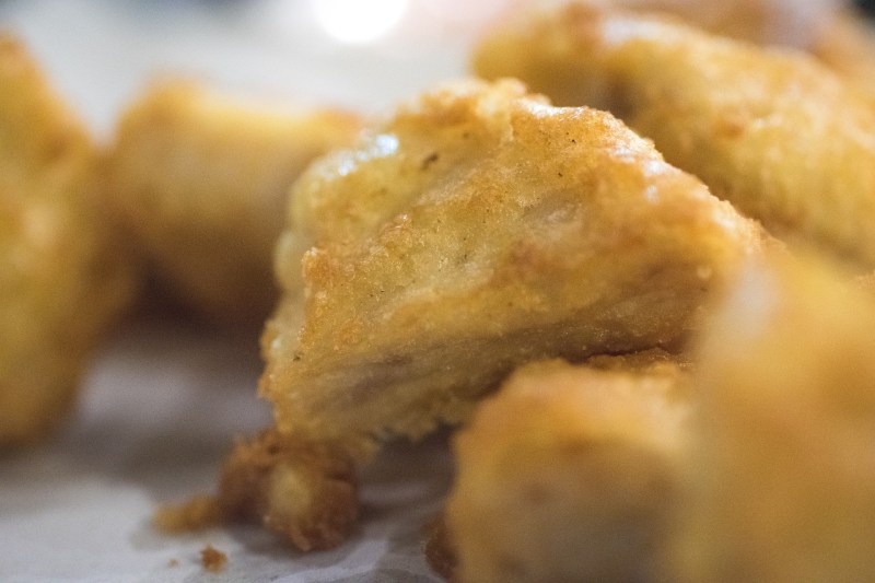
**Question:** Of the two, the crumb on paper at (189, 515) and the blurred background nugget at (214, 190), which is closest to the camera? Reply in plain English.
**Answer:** The nearer one is the crumb on paper.

